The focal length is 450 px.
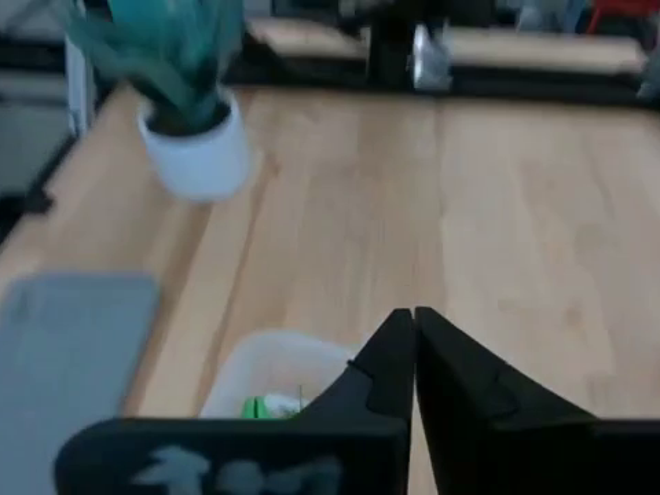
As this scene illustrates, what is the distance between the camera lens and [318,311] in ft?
1.277

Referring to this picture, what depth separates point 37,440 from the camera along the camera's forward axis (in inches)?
12.68

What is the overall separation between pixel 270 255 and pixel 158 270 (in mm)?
101

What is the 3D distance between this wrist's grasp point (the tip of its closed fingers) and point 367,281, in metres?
0.298

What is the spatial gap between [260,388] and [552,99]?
507 millimetres

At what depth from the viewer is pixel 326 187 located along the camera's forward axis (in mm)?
481

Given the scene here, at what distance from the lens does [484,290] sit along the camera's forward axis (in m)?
0.393

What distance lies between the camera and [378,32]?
0.533 metres

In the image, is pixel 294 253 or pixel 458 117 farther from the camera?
pixel 458 117

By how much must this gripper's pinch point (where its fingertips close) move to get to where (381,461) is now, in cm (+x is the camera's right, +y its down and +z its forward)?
(-1.6, -0.2, -7.3)

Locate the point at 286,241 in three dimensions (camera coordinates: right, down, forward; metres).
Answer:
(-0.041, -0.006, 0.438)

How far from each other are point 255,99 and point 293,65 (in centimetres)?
6.9

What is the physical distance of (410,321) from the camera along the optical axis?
0.309 feet

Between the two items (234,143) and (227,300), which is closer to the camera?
(227,300)

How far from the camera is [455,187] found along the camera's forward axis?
475 mm

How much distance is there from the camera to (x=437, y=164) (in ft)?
1.638

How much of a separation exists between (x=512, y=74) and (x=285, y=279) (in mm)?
426

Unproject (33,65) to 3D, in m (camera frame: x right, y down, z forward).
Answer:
(-0.393, -0.243, 0.624)

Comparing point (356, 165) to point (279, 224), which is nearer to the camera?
point (279, 224)

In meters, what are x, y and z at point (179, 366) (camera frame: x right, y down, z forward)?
(-0.119, 0.095, 0.365)

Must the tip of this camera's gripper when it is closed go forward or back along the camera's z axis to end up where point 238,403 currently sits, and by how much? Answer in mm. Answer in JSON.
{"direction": "forward", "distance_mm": 231}

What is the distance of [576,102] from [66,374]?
0.629m

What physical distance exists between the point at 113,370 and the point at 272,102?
1.227ft

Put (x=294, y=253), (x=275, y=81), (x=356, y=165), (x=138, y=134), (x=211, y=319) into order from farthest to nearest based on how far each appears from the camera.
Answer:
(x=275, y=81) → (x=138, y=134) → (x=356, y=165) → (x=294, y=253) → (x=211, y=319)

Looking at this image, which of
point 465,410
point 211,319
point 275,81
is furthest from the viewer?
point 275,81

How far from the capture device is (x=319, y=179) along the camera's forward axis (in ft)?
1.606

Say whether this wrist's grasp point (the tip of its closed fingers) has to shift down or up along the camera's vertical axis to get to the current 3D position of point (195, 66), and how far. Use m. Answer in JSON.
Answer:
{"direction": "up", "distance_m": 0.163}
